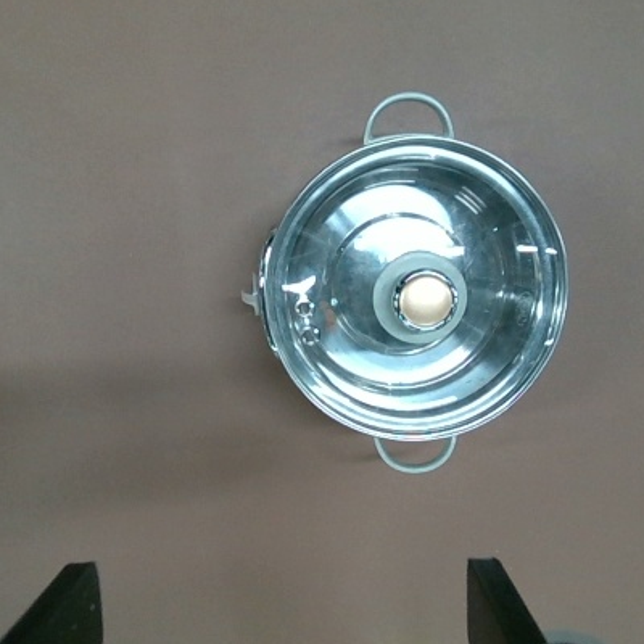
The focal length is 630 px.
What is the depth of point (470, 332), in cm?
56.2
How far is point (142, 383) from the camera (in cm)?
63.8
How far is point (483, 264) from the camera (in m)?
0.562
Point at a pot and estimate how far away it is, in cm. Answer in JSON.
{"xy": [409, 293], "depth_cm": 44.8}
